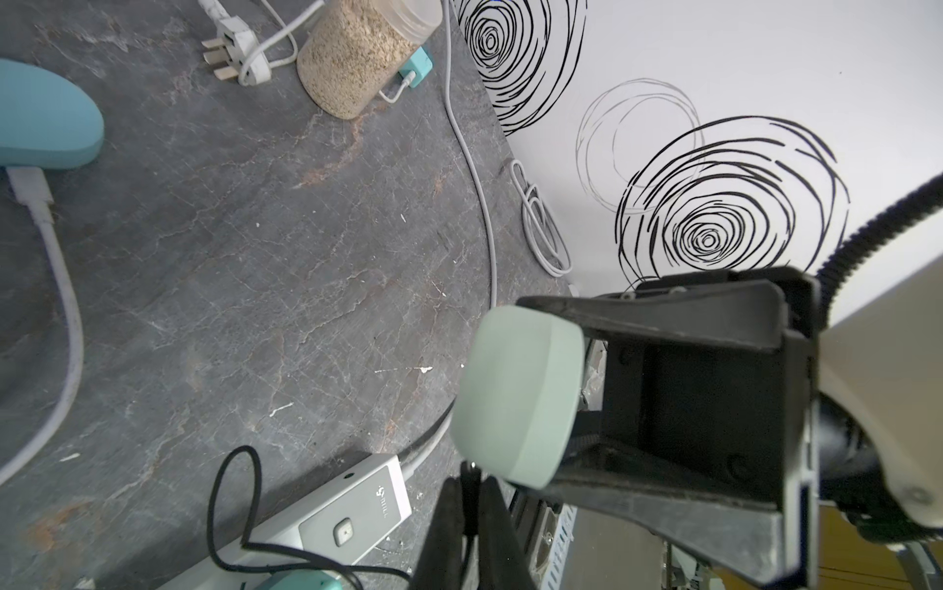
Q: Which ways, and how much each, should the gripper shift so its fingertips land on the power strip @ (345, 517) (cm)? Round it.
A: left: 8, down: 12, forward: 7
